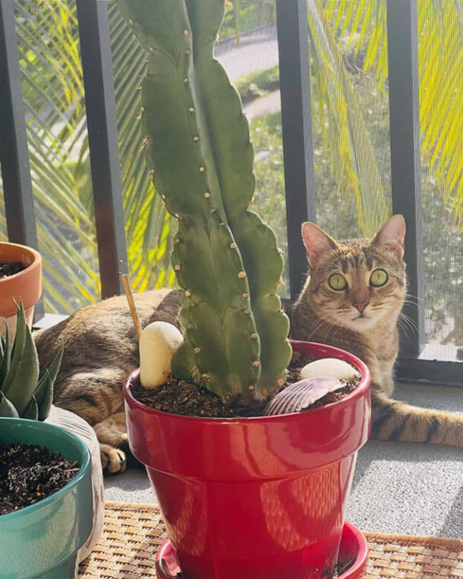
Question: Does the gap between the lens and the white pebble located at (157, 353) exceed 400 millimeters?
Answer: yes

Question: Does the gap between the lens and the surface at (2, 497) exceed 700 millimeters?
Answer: yes

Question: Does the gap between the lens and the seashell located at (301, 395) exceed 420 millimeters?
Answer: yes

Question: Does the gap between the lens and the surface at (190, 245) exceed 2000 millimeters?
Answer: no

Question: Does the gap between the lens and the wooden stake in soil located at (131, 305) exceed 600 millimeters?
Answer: yes

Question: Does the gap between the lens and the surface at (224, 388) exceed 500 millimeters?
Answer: yes

